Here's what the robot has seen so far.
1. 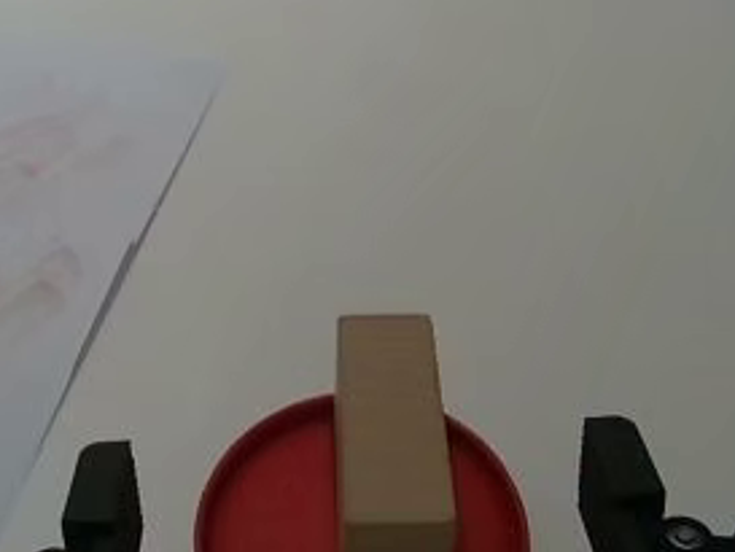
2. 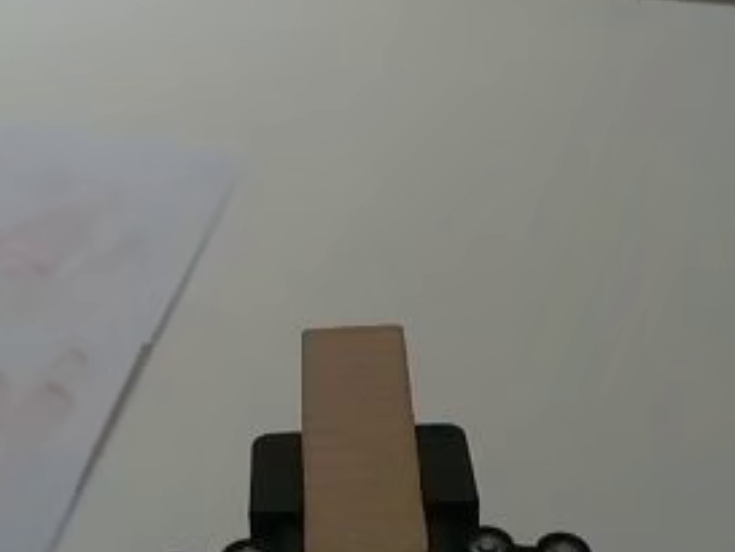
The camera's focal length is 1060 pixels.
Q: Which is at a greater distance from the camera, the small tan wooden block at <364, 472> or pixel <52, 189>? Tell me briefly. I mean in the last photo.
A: Pixel <52, 189> sits farther back.
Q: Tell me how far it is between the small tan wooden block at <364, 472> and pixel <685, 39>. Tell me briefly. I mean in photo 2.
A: Looks like 10.8 in.
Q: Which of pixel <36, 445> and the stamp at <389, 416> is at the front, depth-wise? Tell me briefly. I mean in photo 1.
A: The closer one is the stamp at <389, 416>.
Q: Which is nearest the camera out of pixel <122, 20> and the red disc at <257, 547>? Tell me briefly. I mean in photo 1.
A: The red disc at <257, 547> is nearer the lens.
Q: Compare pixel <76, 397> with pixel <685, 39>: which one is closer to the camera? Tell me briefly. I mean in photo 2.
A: That's pixel <76, 397>.
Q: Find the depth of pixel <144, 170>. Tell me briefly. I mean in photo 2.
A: Approximately 12.6 in.
